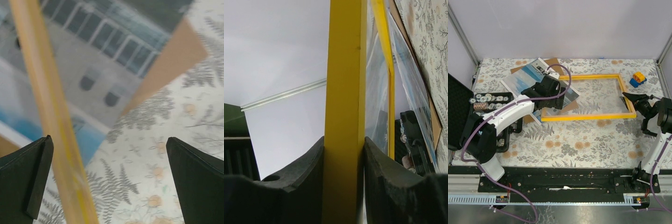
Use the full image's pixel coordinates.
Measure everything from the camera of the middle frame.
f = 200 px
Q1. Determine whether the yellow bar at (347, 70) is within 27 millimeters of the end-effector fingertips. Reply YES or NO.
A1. NO

